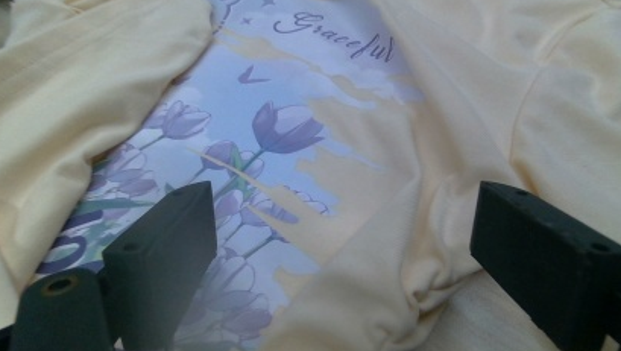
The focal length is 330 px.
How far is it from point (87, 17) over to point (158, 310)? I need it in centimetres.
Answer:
Around 20 centimetres.
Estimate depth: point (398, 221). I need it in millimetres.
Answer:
118 millimetres from the camera.
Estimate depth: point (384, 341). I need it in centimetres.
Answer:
Around 10 centimetres.
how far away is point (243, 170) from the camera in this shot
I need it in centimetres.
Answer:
It's about 15 centimetres away.
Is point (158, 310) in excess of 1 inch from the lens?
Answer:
Yes
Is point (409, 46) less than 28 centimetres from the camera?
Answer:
Yes
